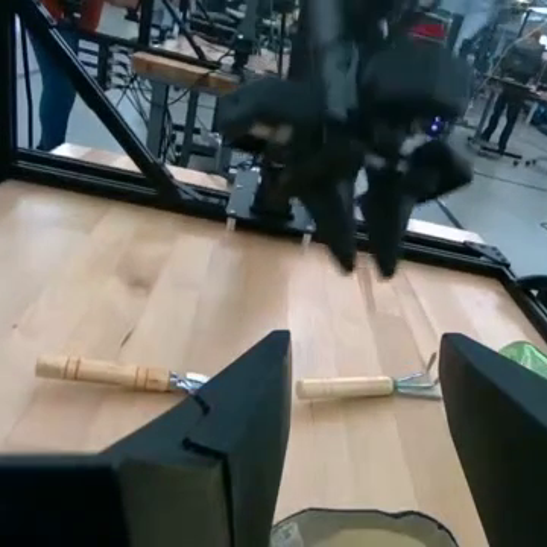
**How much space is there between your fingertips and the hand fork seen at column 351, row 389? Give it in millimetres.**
about 325 mm

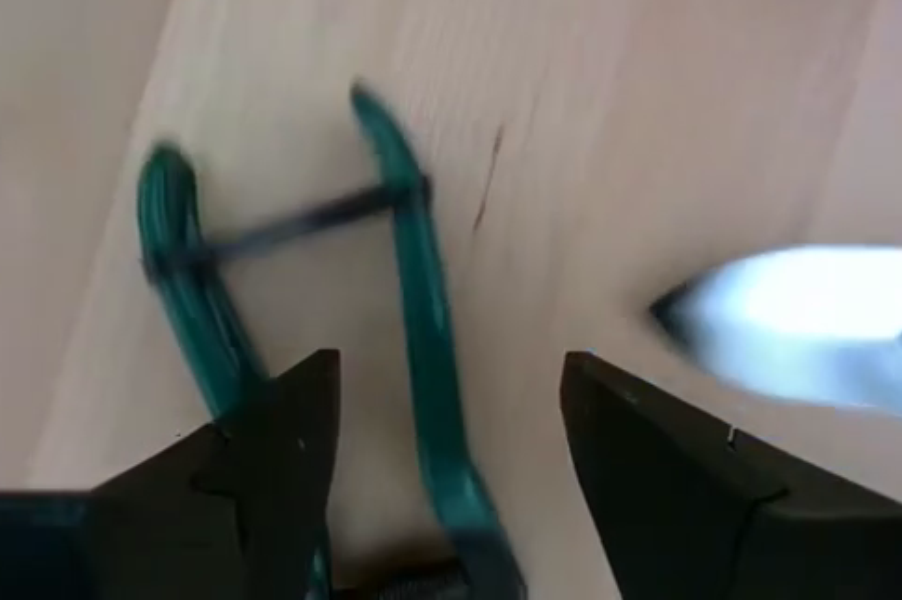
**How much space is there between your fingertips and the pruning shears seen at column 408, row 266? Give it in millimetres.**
about 24 mm

